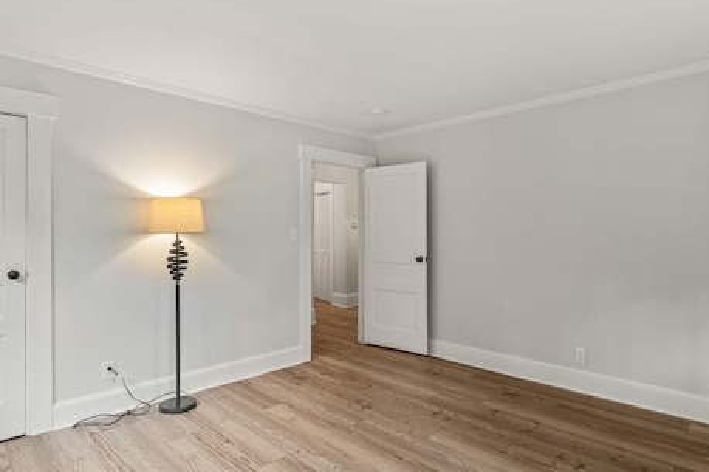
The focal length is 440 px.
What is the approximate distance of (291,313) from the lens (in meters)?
4.34

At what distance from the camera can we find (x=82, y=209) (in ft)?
10.2

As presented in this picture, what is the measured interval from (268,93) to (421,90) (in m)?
1.25

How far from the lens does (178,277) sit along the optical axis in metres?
3.34

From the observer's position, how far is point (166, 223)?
3168 millimetres

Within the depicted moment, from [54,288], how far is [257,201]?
1.66 meters

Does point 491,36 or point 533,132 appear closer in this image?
point 491,36

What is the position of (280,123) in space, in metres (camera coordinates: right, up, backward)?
(-0.70, 1.09, -4.22)

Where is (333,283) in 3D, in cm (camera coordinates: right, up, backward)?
(-35, -82, -770)

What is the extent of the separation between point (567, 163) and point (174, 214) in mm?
3132

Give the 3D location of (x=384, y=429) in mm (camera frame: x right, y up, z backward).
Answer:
(205, -1267, -2943)

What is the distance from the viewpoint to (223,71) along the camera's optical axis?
10.2 ft

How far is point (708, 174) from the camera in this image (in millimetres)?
2917

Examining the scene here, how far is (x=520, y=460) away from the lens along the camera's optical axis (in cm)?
253

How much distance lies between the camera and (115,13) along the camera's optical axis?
230 cm

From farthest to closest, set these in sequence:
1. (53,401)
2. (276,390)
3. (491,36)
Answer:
1. (276,390)
2. (53,401)
3. (491,36)

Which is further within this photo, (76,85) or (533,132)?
(533,132)

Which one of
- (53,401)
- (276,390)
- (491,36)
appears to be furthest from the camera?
(276,390)

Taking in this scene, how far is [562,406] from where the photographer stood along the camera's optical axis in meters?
3.29

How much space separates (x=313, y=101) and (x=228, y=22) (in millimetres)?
1458

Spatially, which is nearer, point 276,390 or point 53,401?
point 53,401

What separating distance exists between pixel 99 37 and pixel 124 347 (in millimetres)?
2107

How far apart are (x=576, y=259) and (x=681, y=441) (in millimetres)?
1407
